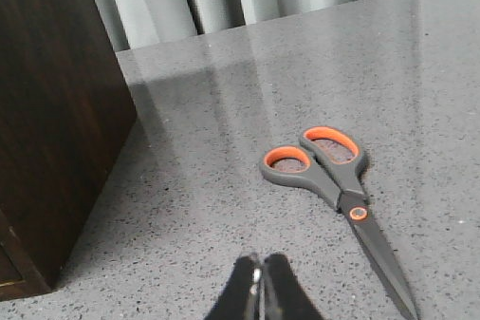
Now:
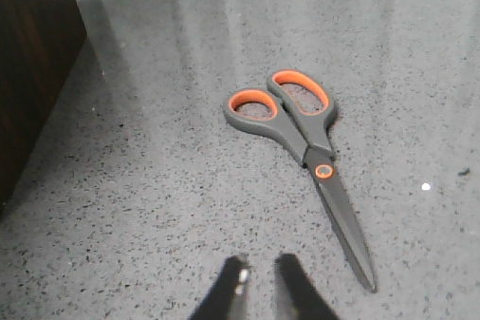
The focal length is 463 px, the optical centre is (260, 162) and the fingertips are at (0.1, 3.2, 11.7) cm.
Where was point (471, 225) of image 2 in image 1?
out of view
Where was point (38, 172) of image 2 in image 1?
[92, 236]
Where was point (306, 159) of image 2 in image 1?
[340, 204]
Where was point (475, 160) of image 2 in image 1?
out of view
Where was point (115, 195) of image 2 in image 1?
[162, 250]
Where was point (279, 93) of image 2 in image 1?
[311, 147]
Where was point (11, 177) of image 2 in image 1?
[69, 241]
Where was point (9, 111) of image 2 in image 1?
[68, 182]
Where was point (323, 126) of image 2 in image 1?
[354, 173]
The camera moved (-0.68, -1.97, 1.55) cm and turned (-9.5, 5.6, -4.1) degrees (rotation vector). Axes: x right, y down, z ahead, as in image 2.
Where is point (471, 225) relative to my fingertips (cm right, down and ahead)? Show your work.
In image 1: out of view, so can't triangulate
Depth: about 25.9 cm
Right of the camera = (x - centre x) * depth / focal length = (471 - 260) * 25.9 / 463 = 11.8 cm
Down from the camera = (y - centre y) * depth / focal length = (225 - 162) * 25.9 / 463 = 3.5 cm
From the fingertips = (right, down, depth) - fingertips = (11.8, 3.5, 25.9) - (0.1, 3.2, 11.7) = (11.7, 0.3, 14.2) cm
Between the fingers? no
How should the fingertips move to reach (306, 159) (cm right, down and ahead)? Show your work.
In image 1: (340, 204)
Lens distortion: small
Corrected for the turn = (340, 204) rotated by (9.5, -5.6, 4.1) degrees = (293, 131)
Shift in y = 131 - 159 = -28 px
Pixels from centre = 131 - 162 = -31 px
Depth = (focal length * move down - pixels from centre * move ahead) / shift = (463 * (-1.97) - (-31) * 1.55) / (-28) = (-912.11 - (-48.05)) / (-28) = -864.06 / (-28) = 30.9 cm
Right of the camera = (x - centre x) * depth / focal length = (306 - 260) * 30.9 / 463 = 3.1 cm
Down from the camera = (y - centre y) * depth / focal length = (159 - 162) * 30.9 / 463 = -0.2 cm
From the fingertips = (right, down, depth) - fingertips = (3.1, -0.2, 30.9) - (0.1, 3.2, 11.7) = (3.0, -3.4, 19.2) cm
Between the fingers? no
